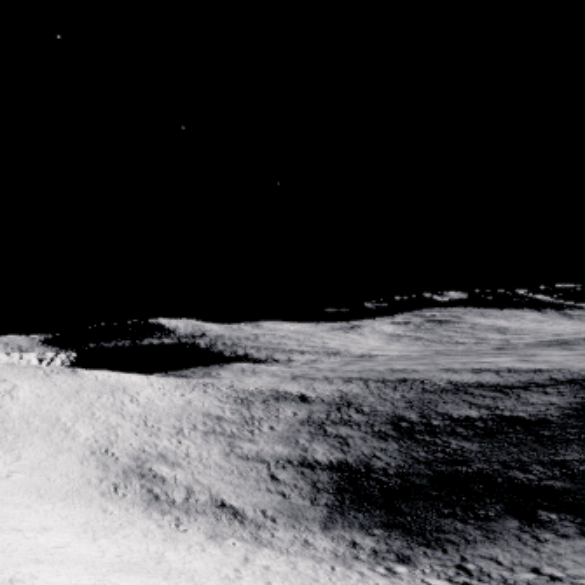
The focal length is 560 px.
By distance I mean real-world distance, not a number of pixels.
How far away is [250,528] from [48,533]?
1829 centimetres

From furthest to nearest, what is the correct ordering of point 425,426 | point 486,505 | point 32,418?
point 425,426
point 32,418
point 486,505

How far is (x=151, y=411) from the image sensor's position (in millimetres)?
73029

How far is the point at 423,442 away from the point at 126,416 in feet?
118

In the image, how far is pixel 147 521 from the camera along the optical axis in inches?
1696

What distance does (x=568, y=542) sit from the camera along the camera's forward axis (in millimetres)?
35960

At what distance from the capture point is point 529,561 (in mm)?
34134

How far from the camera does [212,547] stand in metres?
39.0

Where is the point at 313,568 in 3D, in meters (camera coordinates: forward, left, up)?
(36.19, -1.37, -18.59)

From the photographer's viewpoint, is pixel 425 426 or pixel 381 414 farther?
pixel 381 414

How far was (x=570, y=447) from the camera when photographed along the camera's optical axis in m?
54.3

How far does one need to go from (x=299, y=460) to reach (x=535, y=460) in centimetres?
2376

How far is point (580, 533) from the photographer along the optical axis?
37.0m

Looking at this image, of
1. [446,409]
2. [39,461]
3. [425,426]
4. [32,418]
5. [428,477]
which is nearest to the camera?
[39,461]

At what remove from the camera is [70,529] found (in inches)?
1386

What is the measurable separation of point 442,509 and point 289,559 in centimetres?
1504

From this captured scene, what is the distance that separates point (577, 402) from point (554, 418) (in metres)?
7.34

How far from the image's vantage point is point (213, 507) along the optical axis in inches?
1898

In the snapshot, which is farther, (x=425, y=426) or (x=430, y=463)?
(x=425, y=426)

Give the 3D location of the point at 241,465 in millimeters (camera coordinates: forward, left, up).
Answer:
(58029, 5400, -18659)

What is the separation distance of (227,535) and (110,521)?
9088 millimetres

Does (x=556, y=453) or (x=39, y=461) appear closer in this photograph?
(x=39, y=461)

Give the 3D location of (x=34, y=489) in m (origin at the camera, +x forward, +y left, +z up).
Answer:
(43.19, 20.54, -15.93)
